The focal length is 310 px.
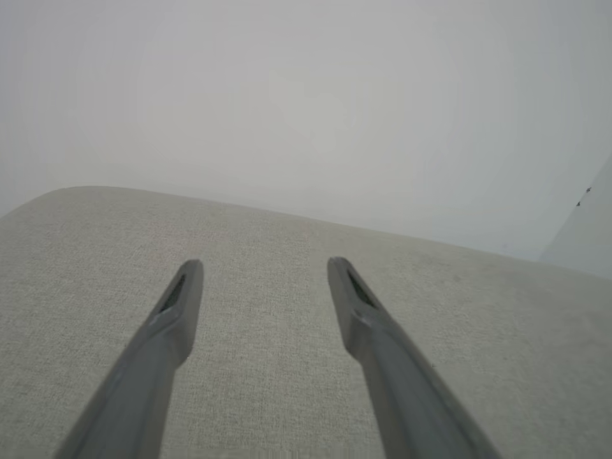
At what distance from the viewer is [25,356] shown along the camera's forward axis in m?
0.20

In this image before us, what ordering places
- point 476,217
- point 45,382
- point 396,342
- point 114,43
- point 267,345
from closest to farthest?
point 396,342
point 45,382
point 267,345
point 114,43
point 476,217

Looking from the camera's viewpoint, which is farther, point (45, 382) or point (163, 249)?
point (163, 249)

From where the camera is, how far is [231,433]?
195 millimetres

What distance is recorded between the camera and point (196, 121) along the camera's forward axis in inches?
22.66

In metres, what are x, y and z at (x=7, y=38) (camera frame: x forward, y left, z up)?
(0.466, 0.526, 0.340)

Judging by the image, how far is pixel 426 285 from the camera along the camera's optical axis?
0.39 metres

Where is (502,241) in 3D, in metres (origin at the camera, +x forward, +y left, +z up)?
(0.790, -0.460, -0.028)

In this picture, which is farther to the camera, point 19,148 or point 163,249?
point 19,148

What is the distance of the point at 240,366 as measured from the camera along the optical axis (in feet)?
0.77

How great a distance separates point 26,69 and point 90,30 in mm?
151

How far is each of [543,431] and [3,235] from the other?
0.55 meters

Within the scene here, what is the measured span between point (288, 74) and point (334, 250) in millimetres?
344

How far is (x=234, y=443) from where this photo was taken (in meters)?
0.19

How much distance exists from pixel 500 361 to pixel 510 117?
52.8 centimetres

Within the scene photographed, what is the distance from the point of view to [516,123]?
0.65m

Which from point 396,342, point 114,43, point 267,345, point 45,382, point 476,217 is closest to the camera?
point 396,342

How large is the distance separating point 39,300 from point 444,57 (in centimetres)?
68.4

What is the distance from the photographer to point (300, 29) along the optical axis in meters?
0.52

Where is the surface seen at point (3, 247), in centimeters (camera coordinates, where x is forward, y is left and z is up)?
(29.2, 32.2, -2.0)

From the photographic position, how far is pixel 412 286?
0.38 metres

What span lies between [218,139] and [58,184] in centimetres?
36.2

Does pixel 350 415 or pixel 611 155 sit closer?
pixel 350 415
